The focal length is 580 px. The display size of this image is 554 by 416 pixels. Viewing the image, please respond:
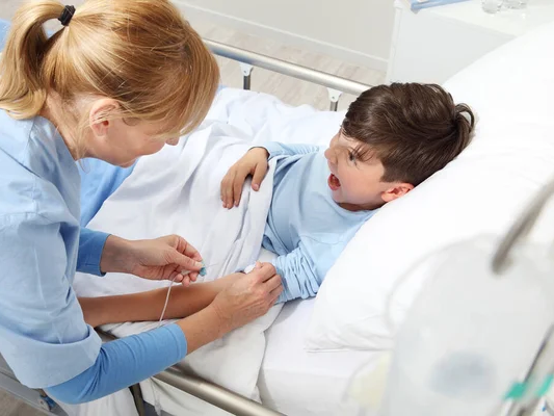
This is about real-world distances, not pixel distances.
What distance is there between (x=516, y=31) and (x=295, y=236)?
90 centimetres

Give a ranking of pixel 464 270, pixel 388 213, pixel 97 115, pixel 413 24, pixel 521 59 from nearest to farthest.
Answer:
pixel 464 270 → pixel 97 115 → pixel 388 213 → pixel 521 59 → pixel 413 24

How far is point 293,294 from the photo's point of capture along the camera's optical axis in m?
1.22

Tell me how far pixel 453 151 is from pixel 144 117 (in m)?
0.63

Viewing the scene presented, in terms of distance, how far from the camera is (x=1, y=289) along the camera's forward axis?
83cm

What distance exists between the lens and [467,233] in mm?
936

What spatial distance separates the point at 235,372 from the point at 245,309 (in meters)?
0.12

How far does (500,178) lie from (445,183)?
93mm

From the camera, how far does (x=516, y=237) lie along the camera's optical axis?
435 millimetres

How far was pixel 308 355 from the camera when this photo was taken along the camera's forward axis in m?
1.12

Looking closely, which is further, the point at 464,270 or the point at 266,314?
the point at 266,314

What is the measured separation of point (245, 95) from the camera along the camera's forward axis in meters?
1.76

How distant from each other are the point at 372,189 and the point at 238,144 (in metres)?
0.45

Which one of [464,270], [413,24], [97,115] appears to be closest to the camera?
[464,270]

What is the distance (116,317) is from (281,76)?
1.84 m

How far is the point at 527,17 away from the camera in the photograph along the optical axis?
1706 mm

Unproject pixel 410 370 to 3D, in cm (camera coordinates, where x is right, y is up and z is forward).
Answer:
(13, -15, 55)

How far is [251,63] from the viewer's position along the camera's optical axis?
1660 millimetres

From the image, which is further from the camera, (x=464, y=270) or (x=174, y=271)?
(x=174, y=271)

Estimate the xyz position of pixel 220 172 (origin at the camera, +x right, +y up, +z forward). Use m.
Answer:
(-0.14, 0.09, 1.44)

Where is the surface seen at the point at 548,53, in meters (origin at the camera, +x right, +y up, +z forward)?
(0.59, 0.34, 1.26)

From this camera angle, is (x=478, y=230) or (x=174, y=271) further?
(x=174, y=271)

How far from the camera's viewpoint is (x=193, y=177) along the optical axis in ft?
4.71
